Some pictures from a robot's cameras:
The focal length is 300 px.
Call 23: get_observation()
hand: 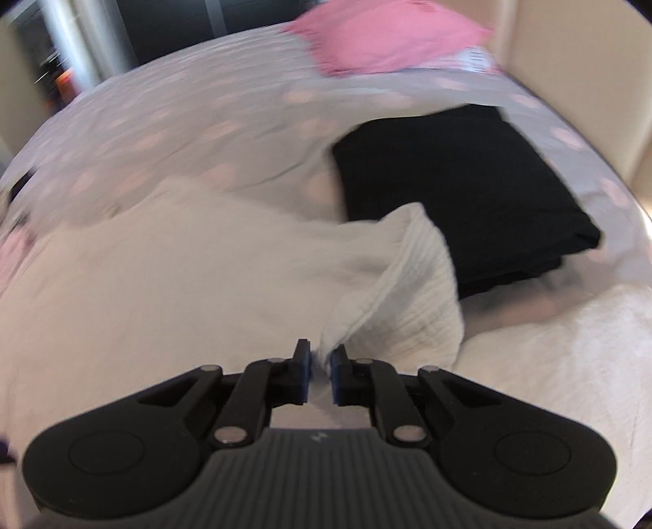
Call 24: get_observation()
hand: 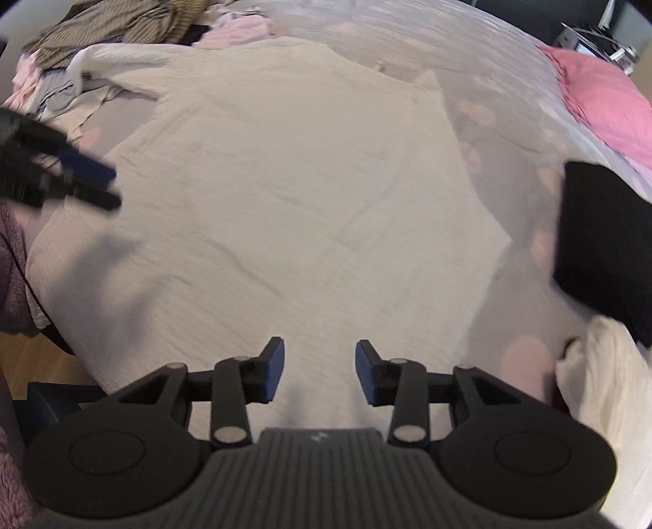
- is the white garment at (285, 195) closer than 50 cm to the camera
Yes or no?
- yes
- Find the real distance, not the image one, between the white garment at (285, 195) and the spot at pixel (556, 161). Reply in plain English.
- Close to 45.7 cm.
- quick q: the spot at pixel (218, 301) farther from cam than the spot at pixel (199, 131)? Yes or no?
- no
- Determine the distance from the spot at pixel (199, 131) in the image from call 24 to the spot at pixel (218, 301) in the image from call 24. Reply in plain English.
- About 23.0 cm, straight-line.
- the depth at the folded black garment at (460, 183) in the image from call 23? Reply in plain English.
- About 24.1 cm from the camera.
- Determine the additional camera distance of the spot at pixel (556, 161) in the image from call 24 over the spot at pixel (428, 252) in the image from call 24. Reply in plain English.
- Approximately 9.2 cm.
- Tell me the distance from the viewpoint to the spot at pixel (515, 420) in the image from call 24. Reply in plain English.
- About 5.3 cm.
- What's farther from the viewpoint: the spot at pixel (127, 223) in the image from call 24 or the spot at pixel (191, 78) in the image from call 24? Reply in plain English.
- Probably the spot at pixel (191, 78) in the image from call 24.
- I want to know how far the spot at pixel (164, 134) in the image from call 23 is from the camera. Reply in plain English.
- Somewhere near 51.8 cm.
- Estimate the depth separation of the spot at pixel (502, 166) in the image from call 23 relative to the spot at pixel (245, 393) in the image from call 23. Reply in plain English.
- The spot at pixel (502, 166) in the image from call 23 is farther by 16.9 cm.
